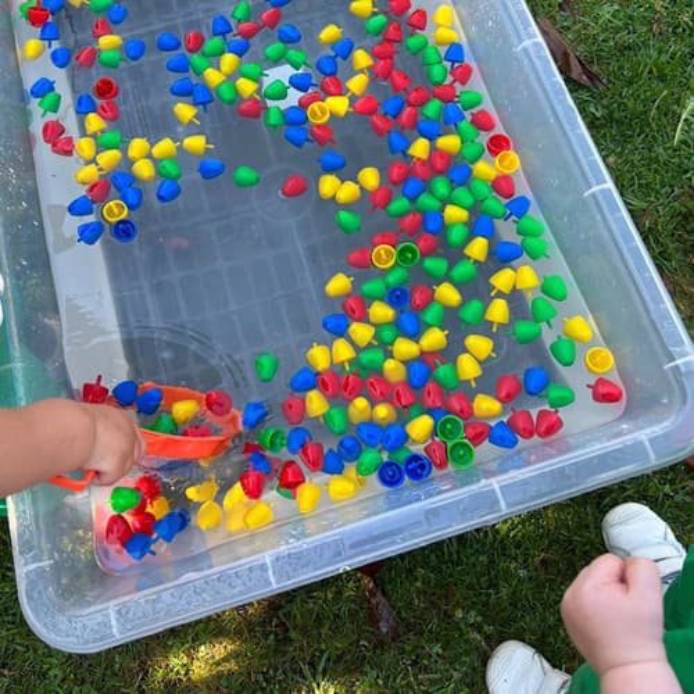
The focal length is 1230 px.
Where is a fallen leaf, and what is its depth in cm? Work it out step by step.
Pixel: (568, 57)
Edge pixels: (537, 18), (594, 88)
Size in the image = sqrt((594 - 537)^2 + (88 - 18)^2) = 90 px
True size: about 11.0 cm
Depth = focal length * true size / size in the image = 1230 * 11.0 / 90 = 150.3 cm
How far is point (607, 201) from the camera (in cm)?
127.9
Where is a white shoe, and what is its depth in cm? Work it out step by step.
Pixel: (643, 539)
Edge pixels: (607, 514), (680, 565)
Size in the image = sqrt((680 - 607)^2 + (565 - 514)^2) = 89 px
True size: about 9.5 cm
Depth = focal length * true size / size in the image = 1230 * 9.5 / 89 = 131.3 cm
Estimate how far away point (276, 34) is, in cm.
149.2
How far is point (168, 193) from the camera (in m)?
1.403
